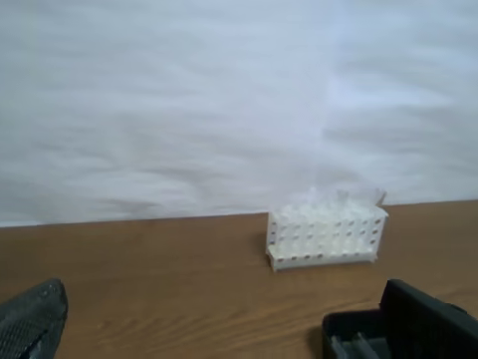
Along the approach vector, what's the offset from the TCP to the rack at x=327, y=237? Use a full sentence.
Counting only the direction the gripper points, the rack at x=327, y=237 is ahead of the jaw tips by 13.6 in.
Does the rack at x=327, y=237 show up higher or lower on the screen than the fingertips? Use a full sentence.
The rack at x=327, y=237 is higher in the picture.
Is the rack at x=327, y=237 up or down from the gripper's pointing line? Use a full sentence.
In the end effector's frame, pointing straight at the rack at x=327, y=237 requires the gripper to move down.
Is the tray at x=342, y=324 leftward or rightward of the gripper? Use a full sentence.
Measured against the claw, the tray at x=342, y=324 lies right.
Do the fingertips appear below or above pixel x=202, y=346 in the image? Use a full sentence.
The fingertips appear above pixel x=202, y=346 in the image.
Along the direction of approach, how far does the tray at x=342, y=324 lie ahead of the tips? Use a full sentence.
The forward offset of the tray at x=342, y=324 from the gripper's fingertips along the gripper's pointing direction is 7.6 in.
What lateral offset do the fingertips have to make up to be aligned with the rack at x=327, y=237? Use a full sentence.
With respect to the gripper tips, the lateral displacement of the rack at x=327, y=237 is 6.1 in right.
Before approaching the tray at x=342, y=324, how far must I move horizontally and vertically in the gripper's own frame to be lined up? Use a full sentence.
The alignment correction needed for the tray at x=342, y=324 in the gripper's own frame is 5.3 in right and 9.5 in down.
